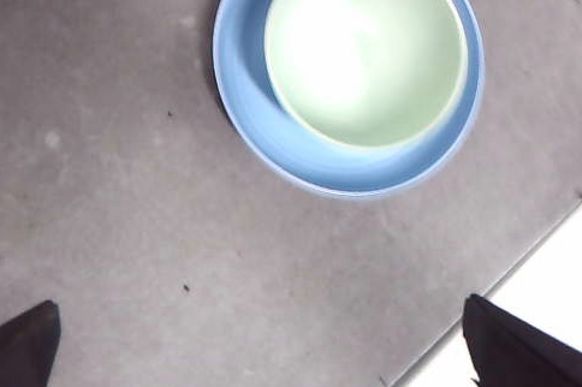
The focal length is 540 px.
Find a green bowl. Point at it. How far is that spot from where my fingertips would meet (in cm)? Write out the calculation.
Where the fingertips would meet: at (268, 313), depth ≈ 12.3 cm
Green bowl: at (366, 43), depth ≈ 40.8 cm
Forward = object depth - fingertip depth = 40.8 - 12.3 = 28.5 cm
Right of the fingertips ≈ 7.5 cm
Down from the fingertips ≈ -13.3 cm
Total distance = √(forward² + right² + down²) = √(28.5² + 7.5² + (-13.3)²) = 32.3 cm
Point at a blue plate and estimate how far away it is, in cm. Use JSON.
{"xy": [322, 166], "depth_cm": 39.7}
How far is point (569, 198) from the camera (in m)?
0.441
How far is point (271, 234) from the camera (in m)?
0.395
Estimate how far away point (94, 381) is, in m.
0.367
